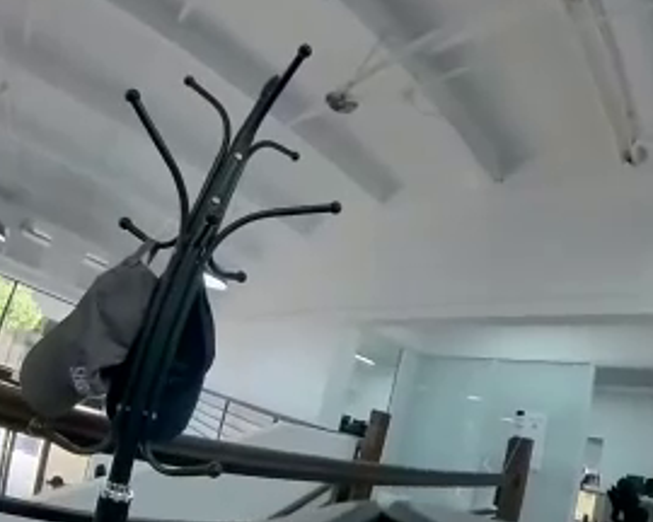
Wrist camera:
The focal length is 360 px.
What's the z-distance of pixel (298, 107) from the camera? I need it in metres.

3.46 meters

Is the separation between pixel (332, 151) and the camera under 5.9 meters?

yep

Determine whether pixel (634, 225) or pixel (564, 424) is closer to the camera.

pixel (634, 225)

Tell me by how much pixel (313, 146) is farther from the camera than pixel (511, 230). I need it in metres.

0.76 meters

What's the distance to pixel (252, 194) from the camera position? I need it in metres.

4.73 meters

